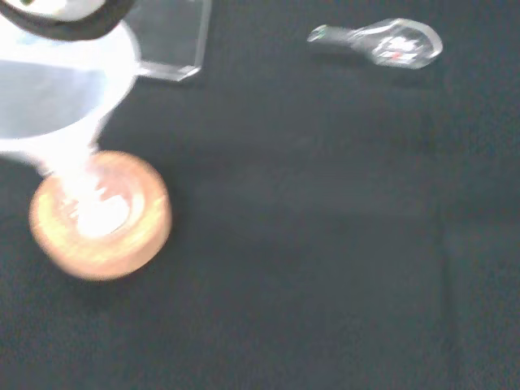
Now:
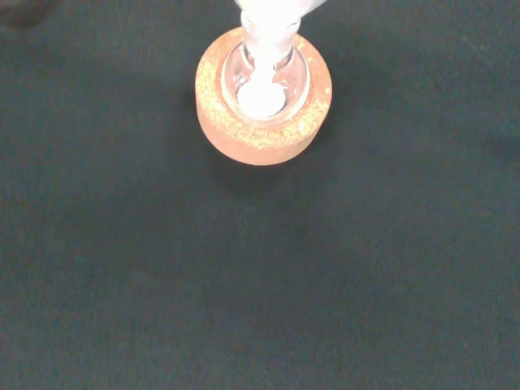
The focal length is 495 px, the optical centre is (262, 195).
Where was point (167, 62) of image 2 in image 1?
[18, 196]
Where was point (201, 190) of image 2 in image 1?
[55, 311]
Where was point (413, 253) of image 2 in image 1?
[266, 335]
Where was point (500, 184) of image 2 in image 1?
[338, 255]
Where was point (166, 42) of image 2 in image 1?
[17, 179]
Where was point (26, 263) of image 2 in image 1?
out of view
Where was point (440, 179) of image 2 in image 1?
[284, 261]
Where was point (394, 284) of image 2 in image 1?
[250, 369]
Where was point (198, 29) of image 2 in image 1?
hidden
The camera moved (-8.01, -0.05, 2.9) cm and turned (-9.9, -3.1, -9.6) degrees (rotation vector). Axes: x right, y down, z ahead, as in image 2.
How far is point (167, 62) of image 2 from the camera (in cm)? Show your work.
In image 1: (18, 196)
Lens distortion: small
Corrected for the turn = (18, 196) rotated by (9.9, 3.1, 9.6) degrees = (56, 72)
Shift in x = 56 − 167 = -111 px
Pixels from centre = 56 − 262 = -206 px
Depth = (focal length × move right − pixels from centre × move ahead) / shift = (495 × (-8.01) − (-206) × 2.9) / (-111) = (-3964.95 − (-597.4)) / (-111) = -3367.55 / (-111) = 30.3 cm
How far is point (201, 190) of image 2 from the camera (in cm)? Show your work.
In image 1: (55, 311)
Lens distortion: small
Corrected for the turn = (55, 311) rotated by (9.9, 3.1, 9.6) degrees = (81, 190)
Shift in x = 81 − 201 = -120 px
Pixels from centre = 81 − 262 = -181 px
Depth = (focal length × move right − pixels from centre × move ahead) / shift = (495 × (-8.01) − (-181) × 2.9) / (-120) = (-3964.95 − (-524.9)) / (-120) = -3440.05 / (-120) = 28.7 cm
